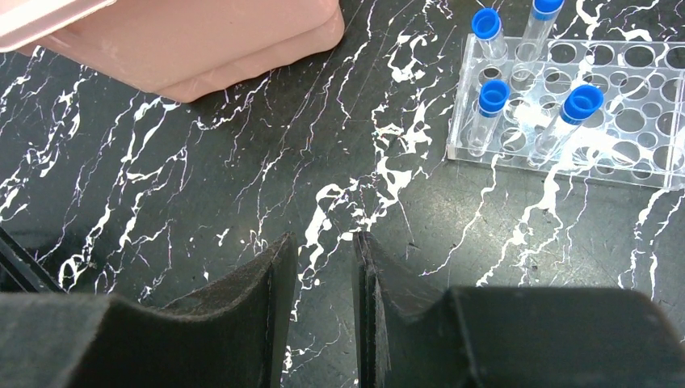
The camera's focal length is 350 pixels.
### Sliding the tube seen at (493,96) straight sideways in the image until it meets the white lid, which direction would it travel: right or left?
left

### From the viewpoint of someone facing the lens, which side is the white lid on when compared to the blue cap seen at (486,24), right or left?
right

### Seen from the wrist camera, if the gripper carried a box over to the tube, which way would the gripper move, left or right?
right

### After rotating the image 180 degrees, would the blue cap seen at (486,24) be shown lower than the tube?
yes

